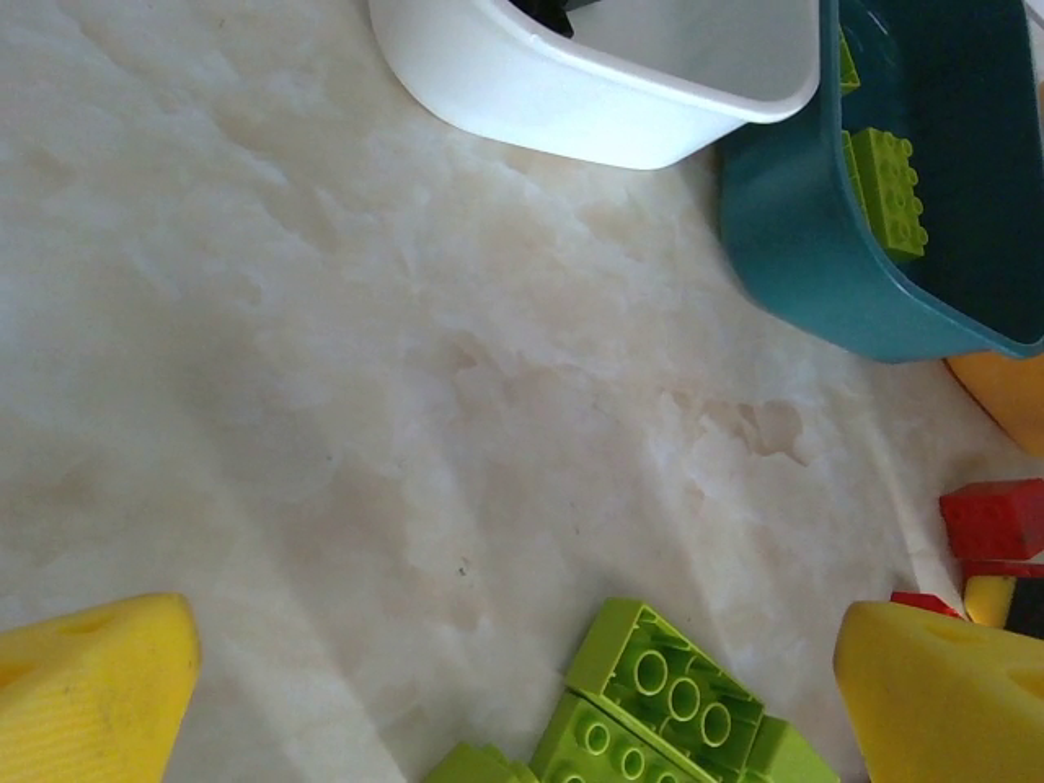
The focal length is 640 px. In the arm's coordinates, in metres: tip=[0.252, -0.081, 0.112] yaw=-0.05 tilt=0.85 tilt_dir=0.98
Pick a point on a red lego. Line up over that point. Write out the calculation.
Red lego: pixel (995, 517)
Going straight down, the gripper lands at: (332, 596)
Error right in the picture ≈ 0.304 m
Error up in the picture ≈ 0.031 m
Picture right, in the arm's axes = (cos(yaw), sin(yaw)) = (cos(-0.05), sin(-0.05)) = (0.999, -0.050)
Picture up, in the arm's axes = (-sin(yaw), cos(yaw)) = (0.050, 0.999)
Move = error right × picture right + error up × picture up = 0.304 × (0.999, -0.050) + 0.031 × (0.050, 0.999) = (0.305, 0.016) m
Target = tip + move = (0.252, -0.081) + (0.305, 0.016) = (0.557, -0.065) m
Length of the move = √(0.305² + 0.016²) = 0.305 m
Lined up already (within 0.02 m)? 0.305 ≥ 0.02, so no
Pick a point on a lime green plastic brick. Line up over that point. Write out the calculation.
Lime green plastic brick: pixel (637, 667)
Going straight down, the gripper lands at: (332, 596)
Error right in the picture ≈ 0.088 m
Error up in the picture ≈ -0.022 m
Picture right, in the arm's axes = (cos(yaw), sin(yaw)) = (cos(-0.05), sin(-0.05)) = (0.999, -0.050)
Picture up, in the arm's axes = (-sin(yaw), cos(yaw)) = (0.050, 0.999)
Move = error right × picture right + error up × picture up = 0.088 × (0.999, -0.050) + (-0.022) × (0.050, 0.999) = (0.087, -0.026) m
Target = tip + move = (0.252, -0.081) + (0.087, -0.026) = (0.339, -0.107) m
Length of the move = √(0.087² + (-0.026)²) = 0.091 m
Lined up already (within 0.02 m)? 0.091 ≥ 0.02, so no
